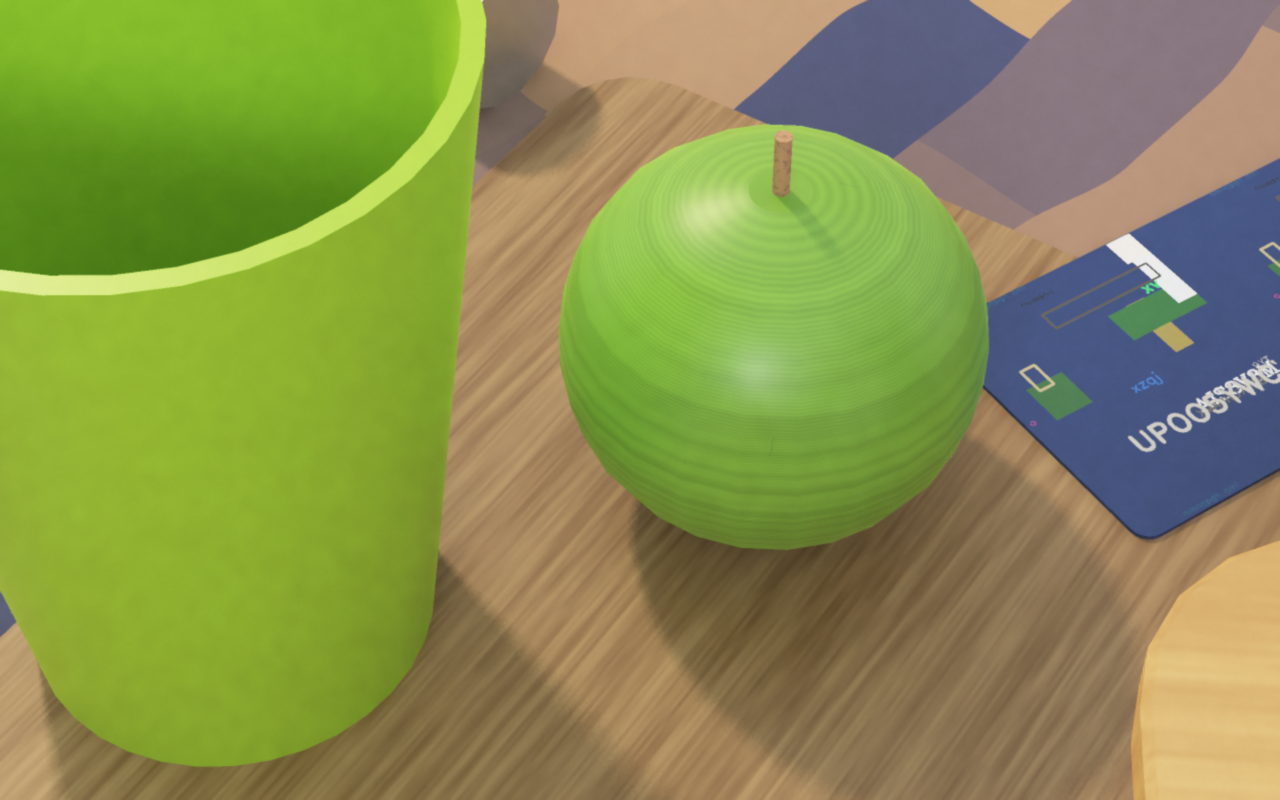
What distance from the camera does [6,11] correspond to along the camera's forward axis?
1.098 ft

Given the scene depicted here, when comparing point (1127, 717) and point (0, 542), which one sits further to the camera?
point (1127, 717)

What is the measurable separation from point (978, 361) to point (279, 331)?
0.119m

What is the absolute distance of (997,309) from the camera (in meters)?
0.421

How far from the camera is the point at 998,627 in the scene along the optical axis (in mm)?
376

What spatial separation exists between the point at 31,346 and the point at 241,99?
82mm

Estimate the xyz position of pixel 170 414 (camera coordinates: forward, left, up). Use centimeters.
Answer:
(29.1, 5.4, -0.2)

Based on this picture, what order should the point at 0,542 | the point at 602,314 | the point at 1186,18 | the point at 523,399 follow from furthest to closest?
the point at 1186,18
the point at 523,399
the point at 602,314
the point at 0,542

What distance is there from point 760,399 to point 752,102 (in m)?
0.125

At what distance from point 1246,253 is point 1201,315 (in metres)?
0.018

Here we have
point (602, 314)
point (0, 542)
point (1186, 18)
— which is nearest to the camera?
point (0, 542)

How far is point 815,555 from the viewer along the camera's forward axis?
0.386 metres

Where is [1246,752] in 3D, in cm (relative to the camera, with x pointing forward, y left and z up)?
(23.0, -5.5, -3.2)

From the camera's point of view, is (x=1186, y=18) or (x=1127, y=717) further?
(x=1186, y=18)

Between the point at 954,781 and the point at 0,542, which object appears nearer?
the point at 0,542

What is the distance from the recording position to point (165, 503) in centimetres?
30.5

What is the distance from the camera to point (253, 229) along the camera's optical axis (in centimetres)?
36.7

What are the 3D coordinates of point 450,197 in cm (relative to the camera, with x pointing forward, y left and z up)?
(30.0, 2.3, 2.4)

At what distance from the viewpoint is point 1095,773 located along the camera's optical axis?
14.12 inches

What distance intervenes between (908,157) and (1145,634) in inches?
4.35

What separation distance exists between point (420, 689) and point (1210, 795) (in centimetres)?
16.5

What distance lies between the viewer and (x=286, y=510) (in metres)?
0.314

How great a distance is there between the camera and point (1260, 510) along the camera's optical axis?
39.2cm
